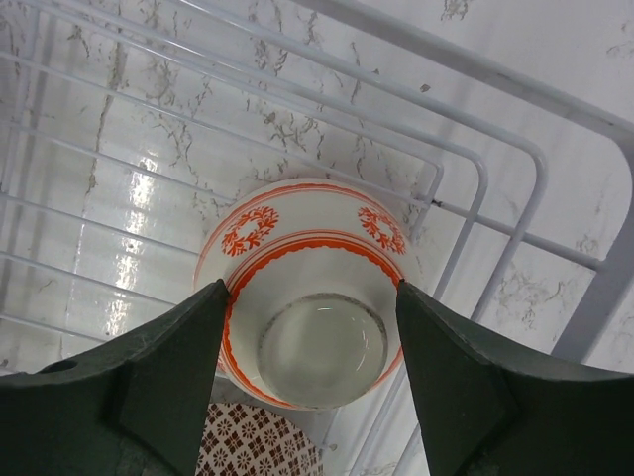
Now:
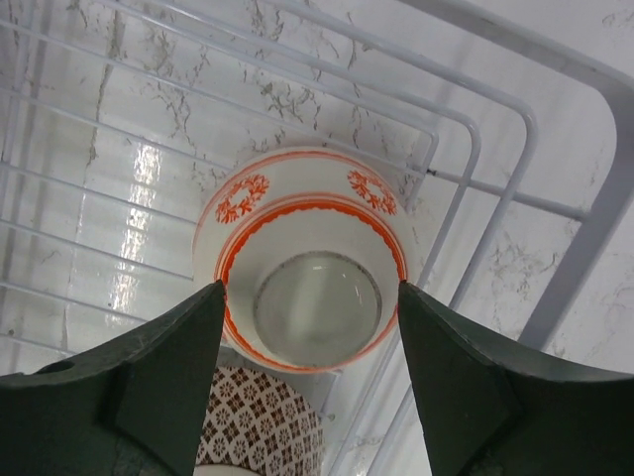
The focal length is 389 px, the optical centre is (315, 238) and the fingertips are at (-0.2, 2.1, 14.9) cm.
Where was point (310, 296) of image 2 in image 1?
[315, 340]
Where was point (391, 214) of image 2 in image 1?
[400, 254]
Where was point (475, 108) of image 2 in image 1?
[479, 143]
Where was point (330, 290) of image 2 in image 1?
[337, 332]
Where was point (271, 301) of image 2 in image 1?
[276, 341]
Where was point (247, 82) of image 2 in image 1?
[250, 111]
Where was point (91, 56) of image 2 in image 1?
[92, 86]
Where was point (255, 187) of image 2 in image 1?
[263, 221]
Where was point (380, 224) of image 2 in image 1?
[390, 265]
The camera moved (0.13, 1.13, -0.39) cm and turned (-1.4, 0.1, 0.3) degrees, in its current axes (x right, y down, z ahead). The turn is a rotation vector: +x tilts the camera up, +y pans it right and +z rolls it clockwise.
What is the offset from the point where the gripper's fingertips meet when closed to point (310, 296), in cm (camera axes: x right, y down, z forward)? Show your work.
Same point in image 1: (315, 340)
Lens distortion: small
Without the rotation = (315, 340) rotated by (1.4, -0.1, -0.3) degrees = (315, 330)
Parallax in y = 330 − 296 = 34 px
Pixels from centre = 330 − 238 = 92 px
Depth = (focal length × move down − pixels from centre × move ahead) / parallax = (389 × 1.13 − 92 × (-0.39)) / 34 = (439.57 − (-35.88)) / 34 = 475.45 / 34 = 14.0 cm
Right of the camera = (x − centre x) × depth / focal length = (310 − 315) × 14.0 / 389 = -0.2 cm
Down from the camera = (y − centre y) × depth / focal length = (296 − 238) × 14.0 / 389 = 2.1 cm
Offset = (right, down, depth) − fingertips = (-0.2, 2.1, 14.0) − (-0.2, 2.1, 14.9) = (0.0, 0.0, -0.9) cm
If I closed now, would that point be between the fingertips? yes
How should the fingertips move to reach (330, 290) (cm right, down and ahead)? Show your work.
Same point in image 1: (337, 332)
Lens distortion: small
Without the rotation = (337, 332) rotated by (1.4, -0.1, -0.3) degrees = (337, 322)
Parallax in y = 322 − 290 = 32 px
Pixels from centre = 322 − 238 = 84 px
Depth = (focal length × move down − pixels from centre × move ahead) / parallax = (389 × 1.13 − 84 × (-0.39)) / 32 = (439.57 − (-32.76)) / 32 = 472.33 / 32 = 14.8 cm
Right of the camera = (x − centre x) × depth / focal length = (330 − 315) × 14.8 / 389 = 0.6 cm
Down from the camera = (y − centre y) × depth / focal length = (290 − 238) × 14.8 / 389 = 2.0 cm
Offset = (right, down, depth) − fingertips = (0.6, 2.0, 14.8) − (-0.2, 2.1, 14.9) = (0.8, -0.1, -0.1) cm
If I closed now, would that point be between the fingertips? yes
